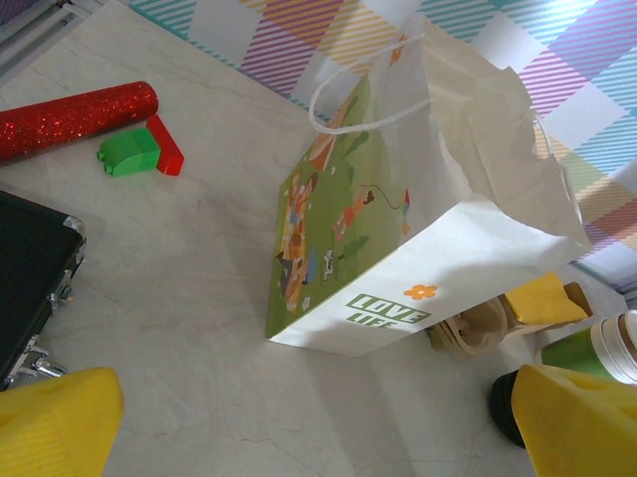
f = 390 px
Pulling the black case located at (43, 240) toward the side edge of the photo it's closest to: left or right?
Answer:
Left.
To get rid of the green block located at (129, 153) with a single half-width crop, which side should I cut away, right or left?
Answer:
Left.
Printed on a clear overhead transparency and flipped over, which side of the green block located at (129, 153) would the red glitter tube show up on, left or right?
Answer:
Right.
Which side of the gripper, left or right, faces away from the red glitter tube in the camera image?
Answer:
Right.
